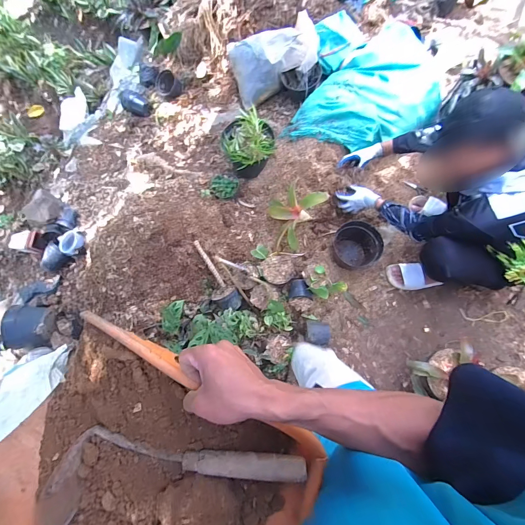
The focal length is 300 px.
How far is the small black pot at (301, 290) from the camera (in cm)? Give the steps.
Edge pixels: (287, 292), (312, 292)
True span ≈ 11.4 cm
Span in pixels = 312 - 287 = 25 px
Depth = focal length · true span / span in pixels = 300 · 11.4 / 25 = 136.8 cm
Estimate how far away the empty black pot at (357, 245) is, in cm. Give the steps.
Edge pixels: (331, 245), (383, 245)
True span ≈ 24.6 cm
Span in pixels = 383 - 331 = 52 px
Depth = focal length · true span / span in pixels = 300 · 24.6 / 52 = 141.9 cm
